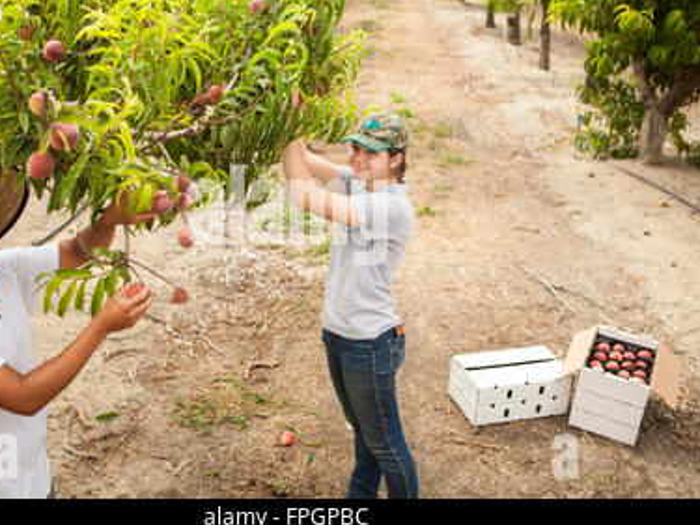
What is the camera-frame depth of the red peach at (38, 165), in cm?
170.8
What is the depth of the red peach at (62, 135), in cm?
168.4
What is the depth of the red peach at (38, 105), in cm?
163.5
